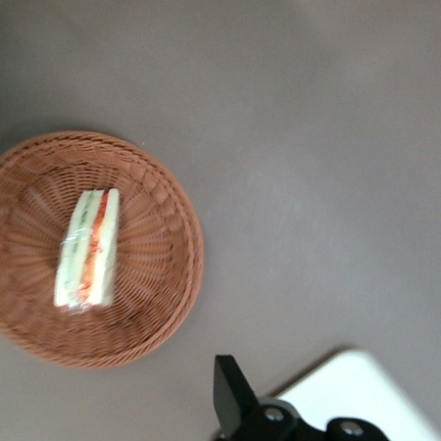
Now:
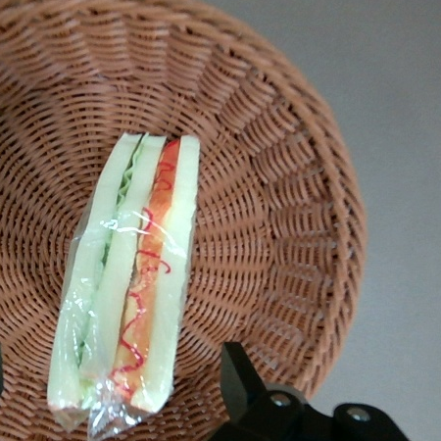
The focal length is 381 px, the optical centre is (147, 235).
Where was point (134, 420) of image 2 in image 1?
[88, 307]
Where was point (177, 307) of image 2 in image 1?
[104, 267]
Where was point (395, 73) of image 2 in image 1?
[222, 137]
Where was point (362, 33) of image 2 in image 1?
[200, 121]
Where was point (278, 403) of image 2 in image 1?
on the gripper
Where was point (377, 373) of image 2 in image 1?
[245, 298]
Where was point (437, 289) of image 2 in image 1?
[269, 248]
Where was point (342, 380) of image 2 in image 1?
[226, 304]
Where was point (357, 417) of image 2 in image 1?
on the gripper
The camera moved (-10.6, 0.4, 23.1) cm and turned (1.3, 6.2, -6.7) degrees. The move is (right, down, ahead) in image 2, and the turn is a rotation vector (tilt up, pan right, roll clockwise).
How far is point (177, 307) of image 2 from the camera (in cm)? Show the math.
Match in image 1: (104, 267)
Lens distortion: small
Corrected for the turn = (104, 267) rotated by (-1.3, -6.2, 6.7) degrees = (57, 269)
Parallax in x = 57 - 177 = -120 px
Pixels from centre = 57 - 147 = -90 px
Depth = (focal length * move right - pixels from centre * move ahead) / parallax = (381 * (-10.6) - (-90) * 23.1) / (-120) = (-4038.6 - (-2079)) / (-120) = -1959.6 / (-120) = 16.3 cm
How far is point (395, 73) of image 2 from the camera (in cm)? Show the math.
Match in image 1: (222, 137)
Lens distortion: small
Corrected for the turn = (222, 137) rotated by (-1.3, -6.2, 6.7) degrees = (190, 155)
Parallax in x = 190 - 395 = -205 px
Pixels from centre = 190 - 147 = 43 px
Depth = (focal length * move right - pixels from centre * move ahead) / parallax = (381 * (-10.6) - 43 * 23.1) / (-205) = (-4038.6 - 993.3) / (-205) = -5031.9 / (-205) = 24.5 cm
